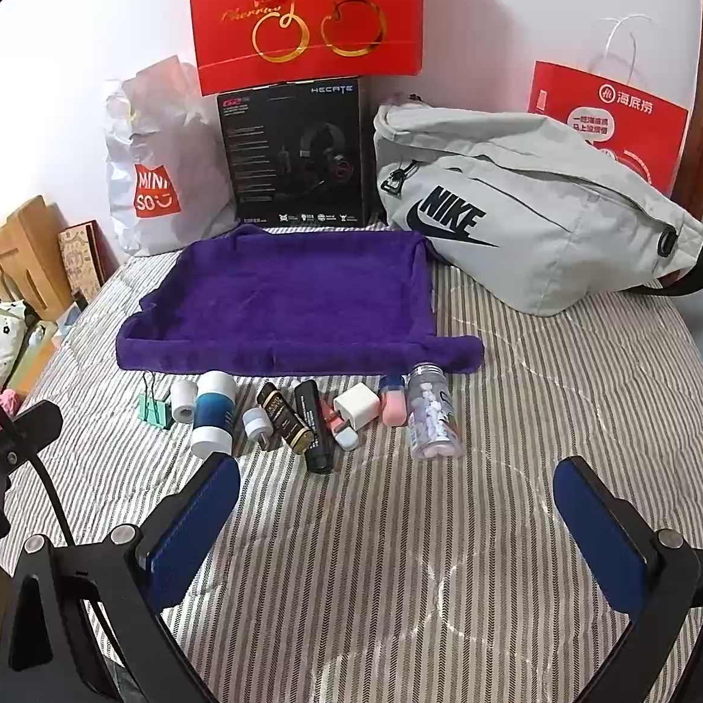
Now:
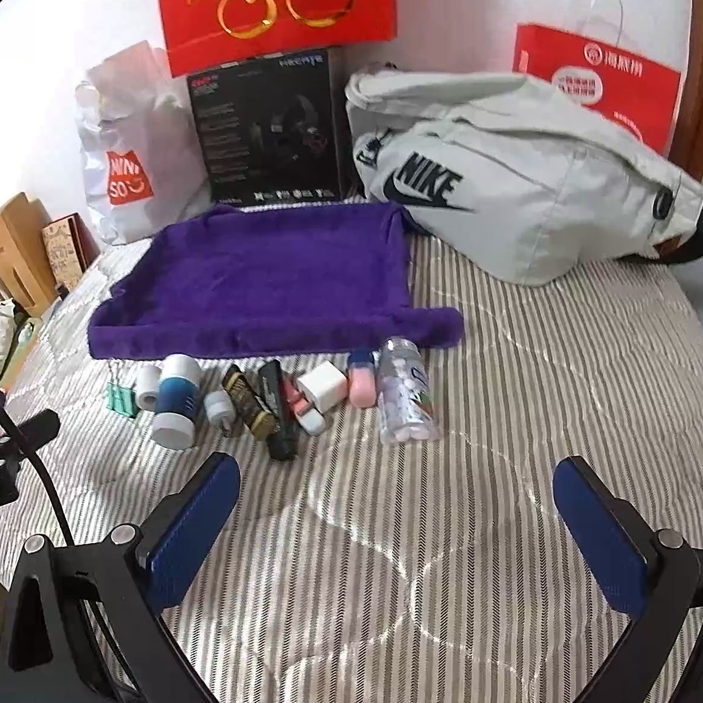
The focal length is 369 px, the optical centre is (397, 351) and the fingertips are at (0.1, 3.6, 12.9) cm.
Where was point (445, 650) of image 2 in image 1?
[468, 643]
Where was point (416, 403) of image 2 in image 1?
[444, 423]
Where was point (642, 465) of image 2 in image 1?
[642, 481]
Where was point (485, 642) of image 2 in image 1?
[504, 636]
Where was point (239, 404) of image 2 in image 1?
[277, 420]
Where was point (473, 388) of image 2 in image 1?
[493, 410]
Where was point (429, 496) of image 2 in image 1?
[454, 506]
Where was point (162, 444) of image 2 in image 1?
[200, 456]
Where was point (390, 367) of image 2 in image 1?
[418, 390]
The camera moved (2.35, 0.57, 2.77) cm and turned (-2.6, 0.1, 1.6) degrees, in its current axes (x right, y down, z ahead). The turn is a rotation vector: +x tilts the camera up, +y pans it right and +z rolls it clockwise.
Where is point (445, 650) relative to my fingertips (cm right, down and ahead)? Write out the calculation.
Match in image 1: (468, 643)
Lens distortion: too large to triangulate
Depth ≈ 16.3 cm
Right of the camera ≈ 2.8 cm
Down from the camera ≈ 17.5 cm
Offset = (right, down, depth) - fingertips = (2.8, 17.5, 16.3) - (0.1, 3.6, 12.9) = (2.7, 13.9, 3.4) cm
Is that point where the fingertips would close? no
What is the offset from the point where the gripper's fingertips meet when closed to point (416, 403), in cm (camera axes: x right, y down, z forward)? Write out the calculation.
Match in image 1: (444, 423)
Lens distortion: small
Without the rotation = (444, 423) rotated by (2.6, -0.1, -1.6) degrees = (445, 404)
Disparity in x = 445 - 416 = 29 px
Pixels from centre = 445 - 397 = 48 px
Depth = (focal length · move right - pixels from centre · move ahead) / disparity = (369 · 2.35 - 48 · 2.77) / 29 = (867.15 - 132.96) / 29 = 734.19 / 29 = 25.3 cm
Right of the camera = (x - centre x) · depth / focal length = (416 - 397) · 25.3 / 369 = 1.3 cm
Down from the camera = (y - centre y) · depth / focal length = (403 - 351) · 25.3 / 369 = 3.6 cm
Offset = (right, down, depth) - fingertips = (1.3, 3.6, 25.3) - (0.1, 3.6, 12.9) = (1.2, 0.0, 12.4) cm
Is that point where the fingertips would close? no
